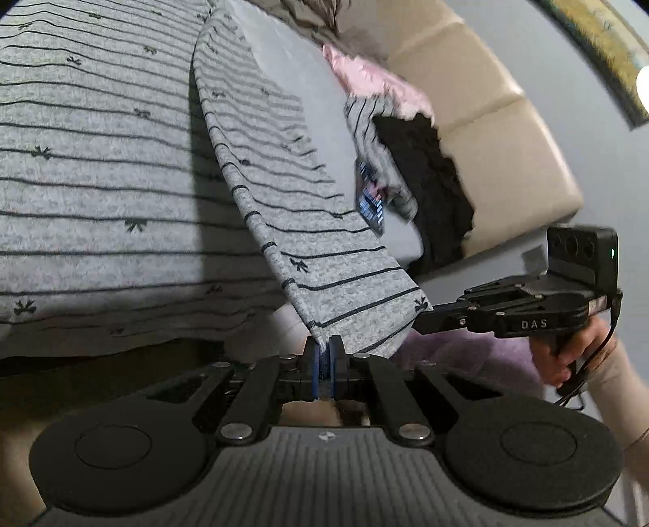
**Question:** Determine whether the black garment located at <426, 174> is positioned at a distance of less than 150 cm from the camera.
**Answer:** Yes.

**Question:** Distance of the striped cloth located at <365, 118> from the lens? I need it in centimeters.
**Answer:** 63.3 cm.

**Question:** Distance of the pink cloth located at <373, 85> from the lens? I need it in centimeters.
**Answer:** 77.1 cm.

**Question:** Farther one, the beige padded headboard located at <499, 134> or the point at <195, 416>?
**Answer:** The beige padded headboard located at <499, 134>.

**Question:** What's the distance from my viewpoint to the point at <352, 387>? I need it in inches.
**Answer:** 3.7 in.

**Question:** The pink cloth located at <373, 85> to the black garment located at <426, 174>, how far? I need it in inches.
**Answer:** 13.2 in.

